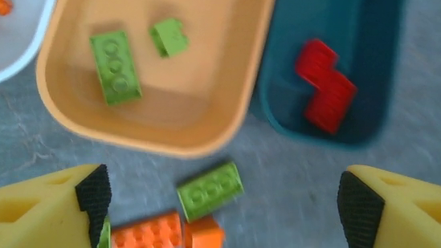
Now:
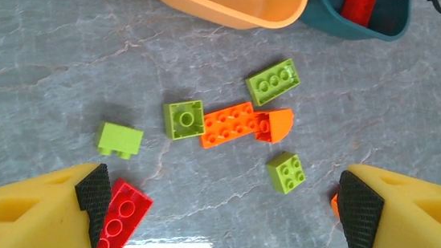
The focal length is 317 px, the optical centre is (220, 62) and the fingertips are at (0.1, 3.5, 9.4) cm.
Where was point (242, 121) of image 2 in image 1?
[163, 238]
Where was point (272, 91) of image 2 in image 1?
[207, 201]
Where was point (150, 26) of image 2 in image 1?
[65, 134]
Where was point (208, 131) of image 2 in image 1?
out of view
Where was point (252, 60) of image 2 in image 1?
[189, 163]
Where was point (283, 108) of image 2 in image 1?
[214, 227]
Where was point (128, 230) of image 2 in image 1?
out of view
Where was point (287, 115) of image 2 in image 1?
[215, 239]
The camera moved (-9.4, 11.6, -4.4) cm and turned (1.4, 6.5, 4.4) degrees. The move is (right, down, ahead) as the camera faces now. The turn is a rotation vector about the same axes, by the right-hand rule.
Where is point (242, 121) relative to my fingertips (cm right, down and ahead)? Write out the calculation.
Same point in image 1: (163, 238)
Lens distortion: small
With the camera's turn undone = (163, 238) rotated by (-1.4, -6.5, -4.4) degrees = (139, 258)
Shift in y = 258 - 121 = 137 px
Pixels from centre = 258 - 62 = 196 px
Depth = (focal length * move down - pixels from centre * move ahead) / shift = (317 * 11.6 - 196 * (-4.4)) / 137 = (3677.2 - (-862.4)) / 137 = 4539.6 / 137 = 33.1 cm
Right of the camera = (x - centre x) * depth / focal length = (242 - 220) * 33.1 / 317 = 2.3 cm
Down from the camera = (y - centre y) * depth / focal length = (121 - 62) * 33.1 / 317 = 6.2 cm
Offset = (right, down, depth) - fingertips = (2.3, 6.2, 33.1) - (0.1, 3.5, 9.4) = (2.2, 2.7, 23.7) cm
Would the fingertips close on that exact spot? no
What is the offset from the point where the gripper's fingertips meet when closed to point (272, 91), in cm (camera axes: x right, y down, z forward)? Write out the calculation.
Same point in image 1: (207, 201)
Lens distortion: small
With the camera's turn undone = (207, 201) rotated by (-1.4, -6.5, -4.4) degrees = (182, 214)
Shift in y = 214 - 91 = 123 px
Pixels from centre = 214 - 62 = 152 px
Depth = (focal length * move down - pixels from centre * move ahead) / shift = (317 * 11.6 - 152 * (-4.4)) / 123 = (3677.2 - (-668.8)) / 123 = 4346 / 123 = 35.3 cm
Right of the camera = (x - centre x) * depth / focal length = (272 - 220) * 35.3 / 317 = 5.8 cm
Down from the camera = (y - centre y) * depth / focal length = (91 - 62) * 35.3 / 317 = 3.2 cm
Offset = (right, down, depth) - fingertips = (5.8, 3.2, 35.3) - (0.1, 3.5, 9.4) = (5.7, -0.3, 25.9) cm
Would the fingertips close on that exact spot? no
